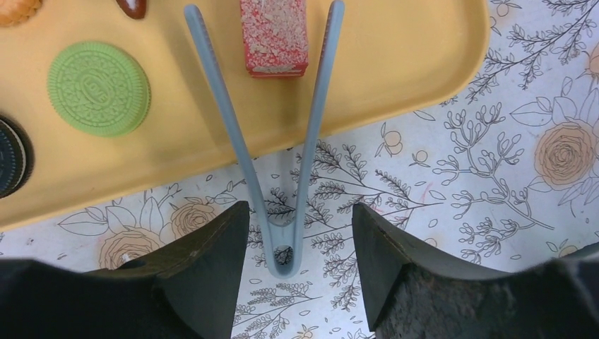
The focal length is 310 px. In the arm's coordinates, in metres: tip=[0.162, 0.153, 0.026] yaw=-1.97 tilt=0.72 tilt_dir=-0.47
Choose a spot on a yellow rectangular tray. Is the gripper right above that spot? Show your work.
Yellow rectangular tray: at (412, 44)
Where the gripper would land: (298, 200)
Offset right in the picture ≈ 0.060 m
Offset up in the picture ≈ 0.083 m
Picture right, in the arm's axes = (cos(yaw), sin(yaw)) = (cos(-1.97), sin(-1.97)) = (-0.389, -0.921)
Picture up, in the arm's axes = (-sin(yaw), cos(yaw)) = (0.921, -0.389)
Move = offset right * picture right + offset up * picture up = 0.060 * (-0.389, -0.921) + 0.083 * (0.921, -0.389) = (0.053, -0.088) m
Goal = tip + move = (0.162, 0.153) + (0.053, -0.088) = (0.215, 0.065) m
Distance to move = sqrt(0.053^2 + (-0.088)^2) = 0.103 m
Lined up (within 0.02 m)? 0.103 >= 0.02, so no
